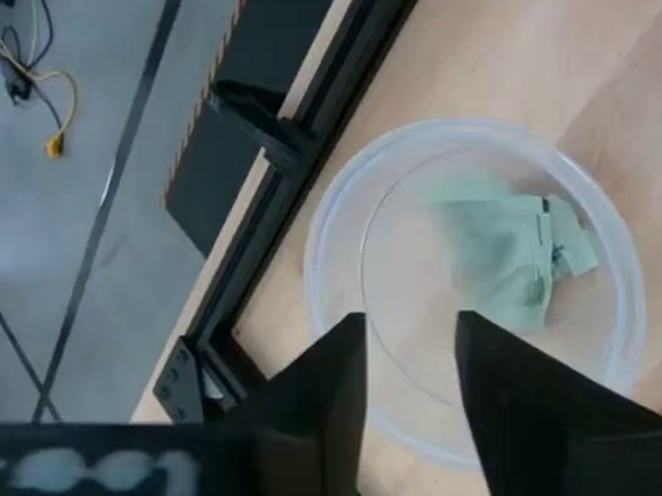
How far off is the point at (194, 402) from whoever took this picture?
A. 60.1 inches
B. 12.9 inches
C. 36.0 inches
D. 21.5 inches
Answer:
B. 12.9 inches
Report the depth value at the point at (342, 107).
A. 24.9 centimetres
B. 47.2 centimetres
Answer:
A. 24.9 centimetres
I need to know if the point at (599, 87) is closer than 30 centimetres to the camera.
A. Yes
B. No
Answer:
A. Yes
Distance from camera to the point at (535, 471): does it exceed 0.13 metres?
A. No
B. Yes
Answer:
A. No
